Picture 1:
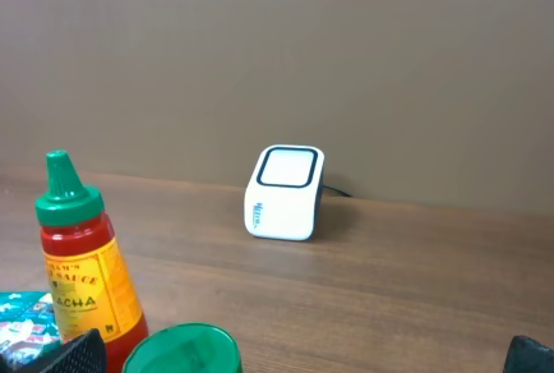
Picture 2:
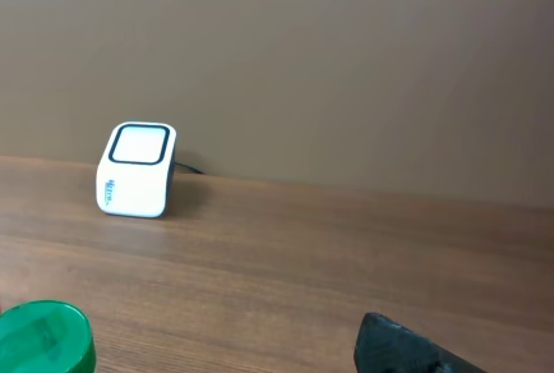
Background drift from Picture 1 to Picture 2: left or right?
left

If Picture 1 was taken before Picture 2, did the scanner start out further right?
yes

